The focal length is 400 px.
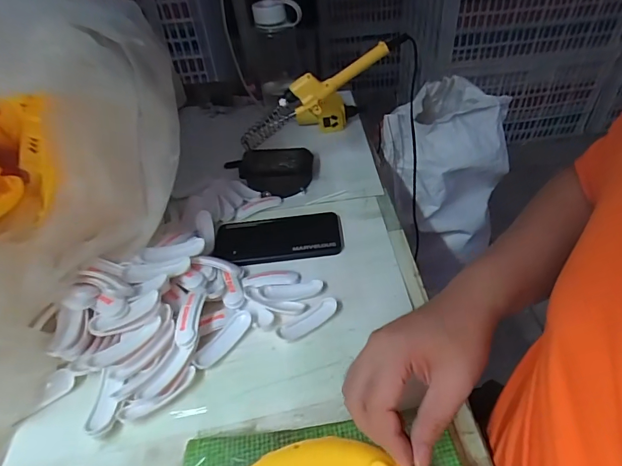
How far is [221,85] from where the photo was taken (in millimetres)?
889

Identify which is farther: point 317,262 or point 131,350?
point 317,262

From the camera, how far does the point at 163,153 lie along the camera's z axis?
1.389 feet

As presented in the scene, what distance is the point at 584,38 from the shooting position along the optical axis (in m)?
1.553

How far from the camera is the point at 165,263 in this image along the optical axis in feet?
1.527

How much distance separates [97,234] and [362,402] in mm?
350

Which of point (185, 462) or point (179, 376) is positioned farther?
point (179, 376)

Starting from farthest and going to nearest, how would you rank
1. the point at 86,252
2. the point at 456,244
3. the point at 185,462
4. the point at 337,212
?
the point at 456,244 > the point at 337,212 > the point at 86,252 > the point at 185,462

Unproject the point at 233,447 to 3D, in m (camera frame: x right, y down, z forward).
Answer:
(-0.063, 0.176, 0.336)

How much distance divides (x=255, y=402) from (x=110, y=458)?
0.125 meters

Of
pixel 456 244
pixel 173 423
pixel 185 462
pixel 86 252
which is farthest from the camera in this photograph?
pixel 456 244

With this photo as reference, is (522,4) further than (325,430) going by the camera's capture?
Yes

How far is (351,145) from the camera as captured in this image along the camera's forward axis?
0.707 metres

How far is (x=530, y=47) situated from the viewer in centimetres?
157.5

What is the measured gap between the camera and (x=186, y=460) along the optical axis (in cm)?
33.5

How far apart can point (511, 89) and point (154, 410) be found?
184.7 centimetres

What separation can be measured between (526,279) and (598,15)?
1.766 metres

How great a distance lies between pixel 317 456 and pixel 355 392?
2.07 inches

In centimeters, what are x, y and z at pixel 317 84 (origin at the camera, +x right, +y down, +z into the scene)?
(0.9, -20.1, 54.4)

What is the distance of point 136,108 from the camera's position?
1.239 feet

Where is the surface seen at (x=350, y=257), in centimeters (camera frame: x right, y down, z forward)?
(5.1, 3.1, 49.9)

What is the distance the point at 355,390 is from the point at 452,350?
2.96 inches

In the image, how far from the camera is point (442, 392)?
0.269m
